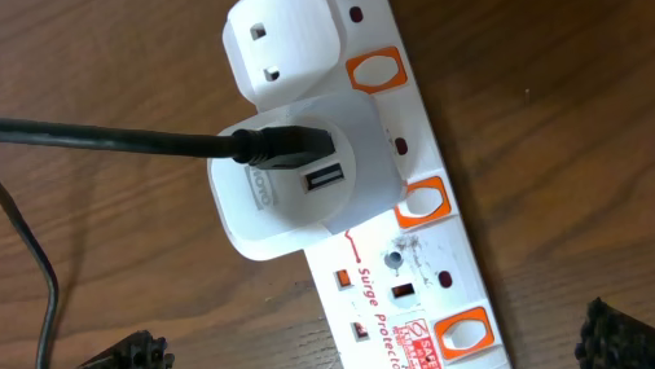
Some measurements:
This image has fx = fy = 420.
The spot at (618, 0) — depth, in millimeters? 160 millimeters
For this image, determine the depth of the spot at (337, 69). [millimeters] 167 millimeters
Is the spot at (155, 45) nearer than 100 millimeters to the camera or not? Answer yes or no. no
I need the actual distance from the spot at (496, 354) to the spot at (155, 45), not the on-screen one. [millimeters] 218 millimeters
